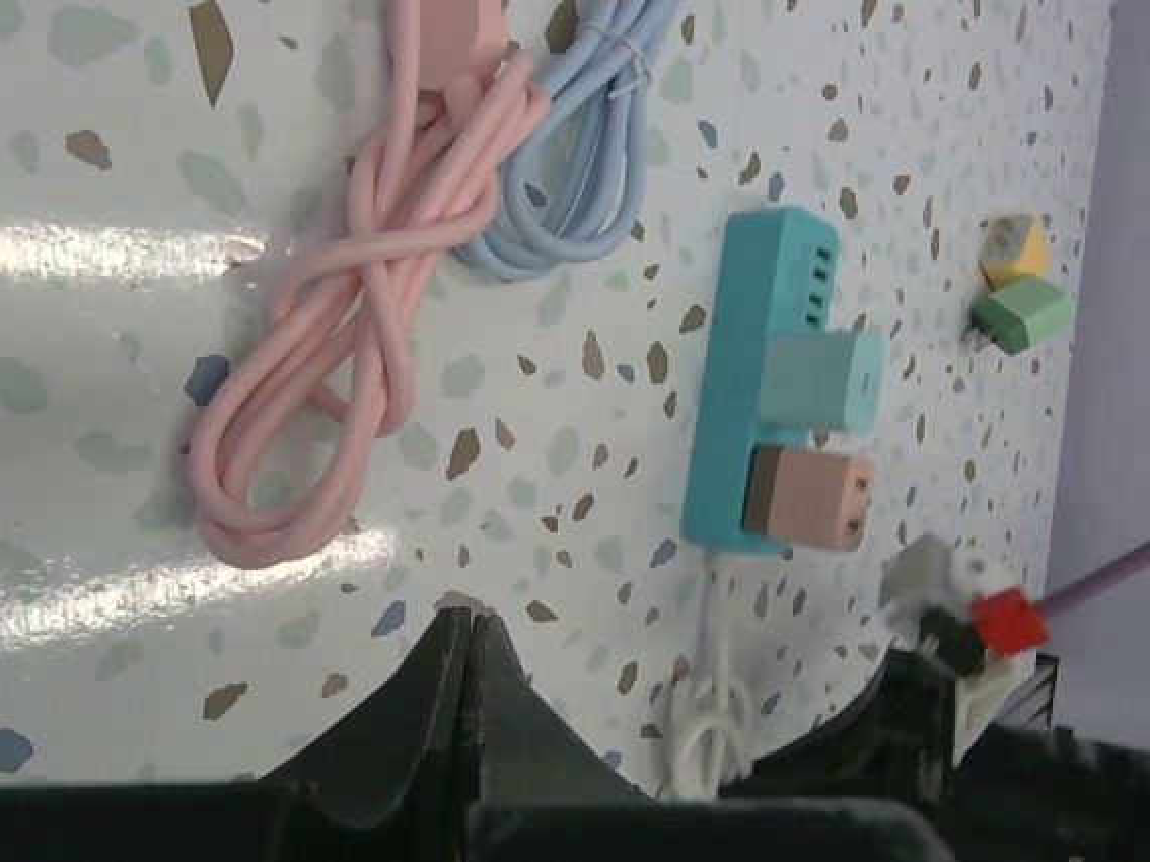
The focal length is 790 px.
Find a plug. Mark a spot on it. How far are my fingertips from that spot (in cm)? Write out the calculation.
Where the fingertips would meet: pixel (470, 624), depth ≈ 14.8 cm
Plug: pixel (463, 31), depth ≈ 22.7 cm
Ahead = object depth - fingertip depth = 22.7 - 14.8 = 7.9 cm
Right of the fingertips ≈ -0.6 cm
Down from the fingertips ≈ -15.8 cm
Total distance = √(ahead² + right² + down²) = √(7.9² + (-0.6)² + (-15.8)²) = 17.7 cm
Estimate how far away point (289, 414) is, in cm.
23.3
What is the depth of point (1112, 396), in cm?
70.4
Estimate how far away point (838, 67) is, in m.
0.408
